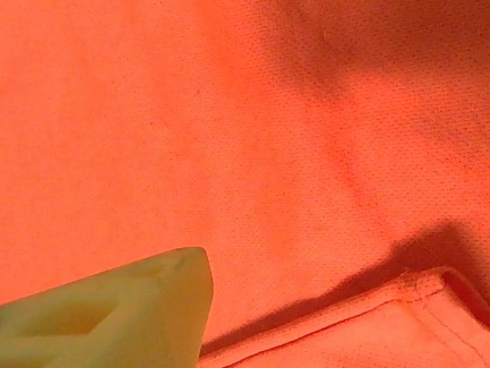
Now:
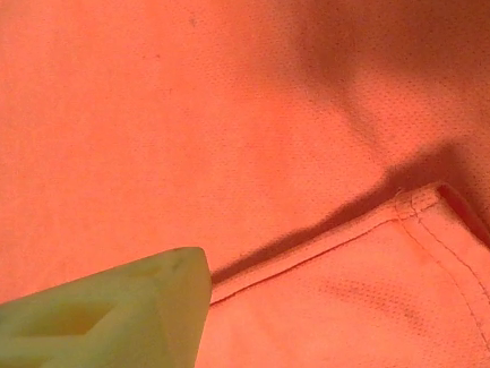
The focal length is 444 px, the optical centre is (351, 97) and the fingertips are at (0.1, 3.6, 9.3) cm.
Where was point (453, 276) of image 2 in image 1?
[458, 356]
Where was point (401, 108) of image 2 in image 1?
[404, 185]
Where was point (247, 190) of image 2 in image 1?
[253, 257]
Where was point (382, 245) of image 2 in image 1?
[388, 323]
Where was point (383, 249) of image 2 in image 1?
[389, 327]
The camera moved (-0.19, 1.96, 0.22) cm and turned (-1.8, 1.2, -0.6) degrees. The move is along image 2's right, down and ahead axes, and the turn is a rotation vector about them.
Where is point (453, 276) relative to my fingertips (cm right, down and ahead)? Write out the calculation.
Match in image 1: (458, 356)
Lens distortion: small
Corrected for the turn = (458, 356) rotated by (1.8, -1.2, 0.6) degrees = (444, 338)
Shift in y = 338 - 276 = 62 px
Pixels from centre = 338 - 97 = 241 px
Depth = (focal length · move down - pixels from centre · move ahead) / shift = (444 · 1.96 - 241 · 0.22) / 62 = (870.24 - 53.02) / 62 = 817.22 / 62 = 13.2 cm
Right of the camera = (x - centre x) · depth / focal length = (453 - 351) · 13.2 / 444 = 3.0 cm
Down from the camera = (y - centre y) · depth / focal length = (276 - 97) · 13.2 / 444 = 5.3 cm
Offset = (right, down, depth) - fingertips = (3.0, 5.3, 13.2) - (0.1, 3.6, 9.3) = (2.9, 1.7, 3.9) cm
Would the fingertips close on that exact spot? no
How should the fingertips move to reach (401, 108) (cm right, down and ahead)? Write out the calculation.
Match in image 1: (404, 185)
Lens distortion: small
Corrected for the turn = (404, 185) rotated by (1.8, -1.2, 0.6) degrees = (393, 171)
Shift in y = 171 - 108 = 63 px
Pixels from centre = 171 - 97 = 74 px
Depth = (focal length · move down - pixels from centre · move ahead) / shift = (444 · 1.96 - 74 · 0.22) / 63 = (870.24 - 16.28) / 63 = 853.96 / 63 = 13.6 cm
Right of the camera = (x - centre x) · depth / focal length = (401 - 351) · 13.6 / 444 = 1.5 cm
Down from the camera = (y - centre y) · depth / focal length = (108 - 97) · 13.6 / 444 = 0.3 cm
Offset = (right, down, depth) - fingertips = (1.5, 0.3, 13.6) - (0.1, 3.6, 9.3) = (1.4, -3.3, 4.3) cm
Would the fingertips close on that exact spot? no
